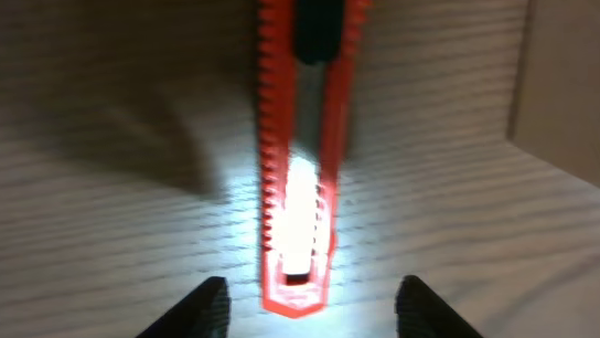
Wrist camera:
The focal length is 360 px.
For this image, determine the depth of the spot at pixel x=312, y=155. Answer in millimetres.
115 millimetres
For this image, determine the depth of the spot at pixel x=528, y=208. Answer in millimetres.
142 millimetres
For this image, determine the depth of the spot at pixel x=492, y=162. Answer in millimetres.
130 millimetres
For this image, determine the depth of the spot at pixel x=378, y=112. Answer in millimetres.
115 millimetres
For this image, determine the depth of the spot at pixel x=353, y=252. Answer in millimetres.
136 millimetres
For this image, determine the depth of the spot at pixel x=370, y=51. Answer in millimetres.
107 millimetres
